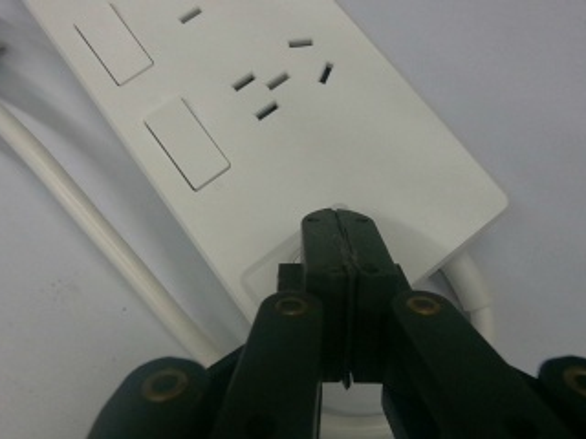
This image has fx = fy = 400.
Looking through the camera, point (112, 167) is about 5.9 inches away.
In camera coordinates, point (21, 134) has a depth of 4.9 inches.
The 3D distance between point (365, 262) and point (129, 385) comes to 1.8 inches.
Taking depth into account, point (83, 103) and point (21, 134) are 1.4 inches apart.
